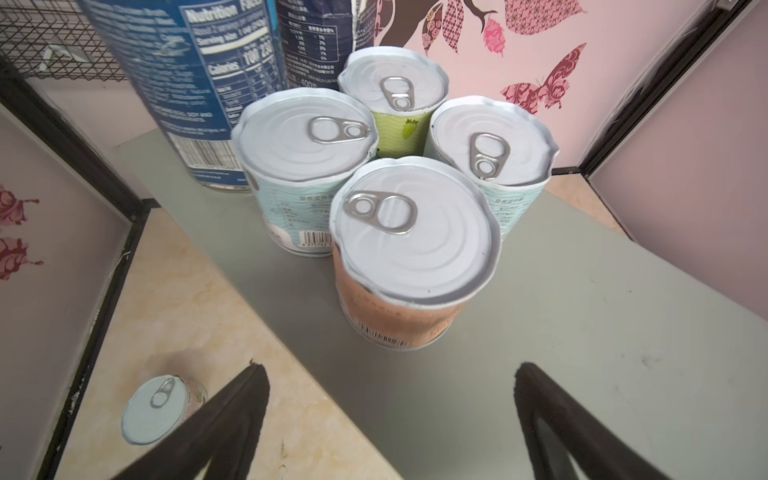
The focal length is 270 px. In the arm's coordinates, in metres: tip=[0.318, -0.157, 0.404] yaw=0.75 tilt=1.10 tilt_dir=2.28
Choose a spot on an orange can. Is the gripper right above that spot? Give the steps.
Orange can: at (399, 307)
Where the gripper would land: (378, 399)
Gap right in the image: about 0.003 m
Gap up in the image: about 0.021 m
Image right, in the arm's axes = (cos(yaw), sin(yaw)) = (cos(0.75), sin(0.75)) = (0.732, 0.682)
Image up, in the arm's axes = (-sin(yaw), cos(yaw)) = (-0.682, 0.732)
Move = gap right * image right + gap up * image up = 0.003 * (0.732, 0.682) + 0.021 * (-0.682, 0.732) = (-0.012, 0.017) m
Goal = tip + move = (0.318, -0.157) + (-0.012, 0.017) = (0.306, -0.140) m
Length of the move = sqrt((-0.012)^2 + 0.017^2) = 0.021 m
Lined up (within 0.02 m)? 0.021 >= 0.02, so no
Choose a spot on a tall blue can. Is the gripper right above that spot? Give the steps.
Tall blue can: at (195, 83)
Where the gripper would land: (378, 399)
Gap right in the image: about -0.095 m
Gap up in the image: about 0.116 m
Image right, in the arm's axes = (cos(yaw), sin(yaw)) = (cos(0.75), sin(0.75)) = (0.732, 0.682)
Image up, in the arm's axes = (-sin(yaw), cos(yaw)) = (-0.682, 0.732)
Move = gap right * image right + gap up * image up = -0.095 * (0.732, 0.682) + 0.116 * (-0.682, 0.732) = (-0.149, 0.020) m
Goal = tip + move = (0.318, -0.157) + (-0.149, 0.020) = (0.169, -0.137) m
Length of the move = sqrt((-0.149)^2 + 0.020^2) = 0.150 m
Lined up (within 0.02 m)? 0.150 >= 0.02, so no
